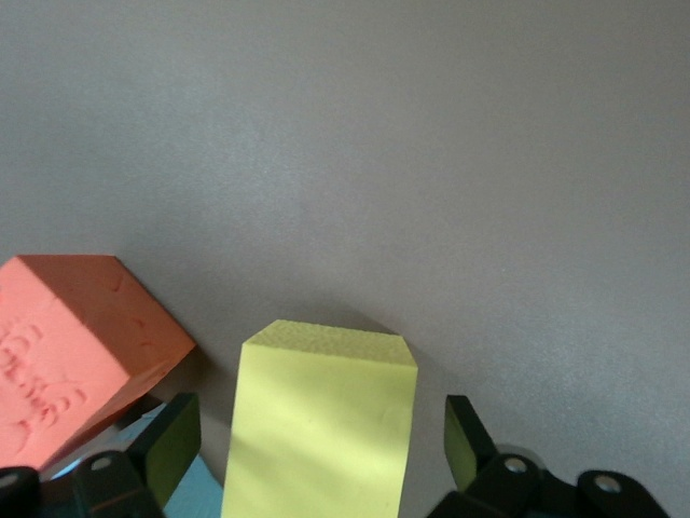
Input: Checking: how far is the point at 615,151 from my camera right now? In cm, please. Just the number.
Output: 19.7
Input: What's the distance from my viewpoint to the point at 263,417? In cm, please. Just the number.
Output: 13.8
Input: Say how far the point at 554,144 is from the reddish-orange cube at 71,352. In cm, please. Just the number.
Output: 22.2
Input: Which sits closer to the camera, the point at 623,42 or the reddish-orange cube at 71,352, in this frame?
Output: reddish-orange cube at 71,352
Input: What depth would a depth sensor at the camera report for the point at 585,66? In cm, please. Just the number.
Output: 19.7
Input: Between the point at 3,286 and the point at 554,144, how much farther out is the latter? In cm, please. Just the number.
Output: 4.9
